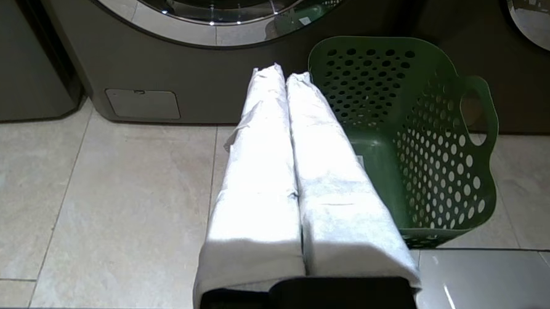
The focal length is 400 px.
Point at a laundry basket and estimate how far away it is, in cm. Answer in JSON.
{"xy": [393, 88], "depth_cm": 83.4}
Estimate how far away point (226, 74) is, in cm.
85.2
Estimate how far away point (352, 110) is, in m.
0.899
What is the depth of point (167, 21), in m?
0.716
